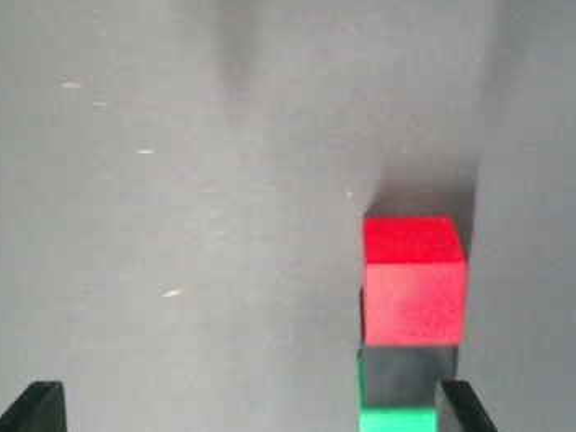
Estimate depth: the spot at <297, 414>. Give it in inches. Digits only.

11.6

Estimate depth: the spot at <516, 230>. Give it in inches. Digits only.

9.8

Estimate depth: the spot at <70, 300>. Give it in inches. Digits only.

10.8

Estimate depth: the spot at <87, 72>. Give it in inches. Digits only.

9.1

